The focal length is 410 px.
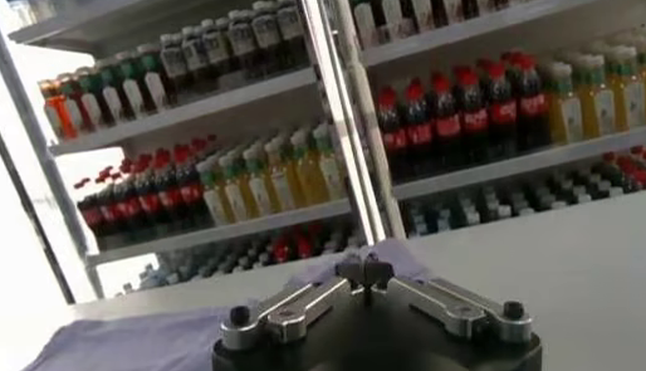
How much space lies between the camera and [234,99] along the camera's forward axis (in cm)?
114.8

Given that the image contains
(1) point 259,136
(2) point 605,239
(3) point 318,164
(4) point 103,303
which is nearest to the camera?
(2) point 605,239

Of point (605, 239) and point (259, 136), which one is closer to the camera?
point (605, 239)

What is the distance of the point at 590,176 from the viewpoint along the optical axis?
1.097 metres

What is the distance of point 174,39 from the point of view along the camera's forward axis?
1.196m

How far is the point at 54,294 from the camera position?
223.3cm

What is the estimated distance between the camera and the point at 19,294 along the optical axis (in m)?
2.286

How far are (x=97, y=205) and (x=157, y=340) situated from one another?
0.952 meters

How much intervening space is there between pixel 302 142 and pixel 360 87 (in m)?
0.225

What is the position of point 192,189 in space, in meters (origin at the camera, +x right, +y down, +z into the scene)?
(-0.379, 0.010, 1.235)

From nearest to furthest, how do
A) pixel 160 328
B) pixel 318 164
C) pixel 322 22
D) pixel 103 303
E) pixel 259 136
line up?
pixel 160 328, pixel 103 303, pixel 322 22, pixel 318 164, pixel 259 136

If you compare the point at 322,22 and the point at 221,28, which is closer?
the point at 322,22

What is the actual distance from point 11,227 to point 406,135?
2122 mm

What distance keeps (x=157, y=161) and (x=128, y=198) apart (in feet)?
0.460

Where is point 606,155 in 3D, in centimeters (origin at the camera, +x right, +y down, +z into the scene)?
(80.0, -8.5, 109.8)

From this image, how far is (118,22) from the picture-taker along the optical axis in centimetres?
131.8

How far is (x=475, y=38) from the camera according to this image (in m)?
1.229

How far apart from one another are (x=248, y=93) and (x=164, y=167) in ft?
1.205

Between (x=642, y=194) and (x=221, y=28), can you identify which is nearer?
(x=642, y=194)

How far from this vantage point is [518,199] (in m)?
1.112

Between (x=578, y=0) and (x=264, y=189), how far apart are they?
0.922 m

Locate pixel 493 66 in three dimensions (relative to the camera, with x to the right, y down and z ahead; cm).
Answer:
(44.0, -30.9, 102.6)

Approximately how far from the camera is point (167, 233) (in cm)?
129.7
